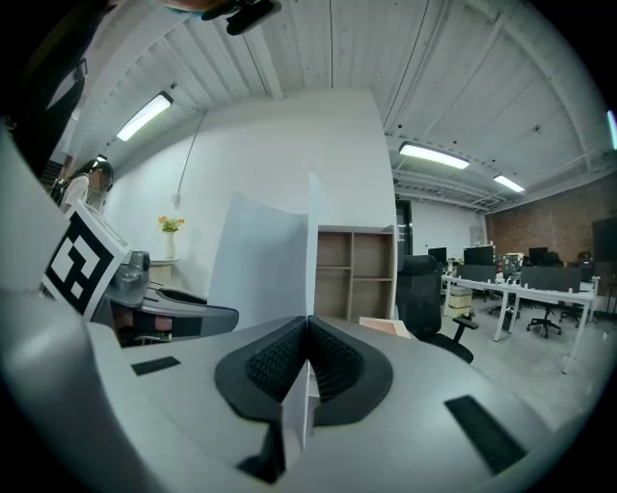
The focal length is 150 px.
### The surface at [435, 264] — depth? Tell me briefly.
I'd say 41.5 inches.

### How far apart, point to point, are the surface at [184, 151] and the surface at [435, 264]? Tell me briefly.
Best guess: 111.1 inches.

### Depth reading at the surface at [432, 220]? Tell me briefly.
Roughly 135.4 inches.

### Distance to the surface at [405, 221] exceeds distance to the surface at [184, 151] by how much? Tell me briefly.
by 93.5 inches

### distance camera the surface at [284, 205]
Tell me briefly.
The depth is 39.6 inches.

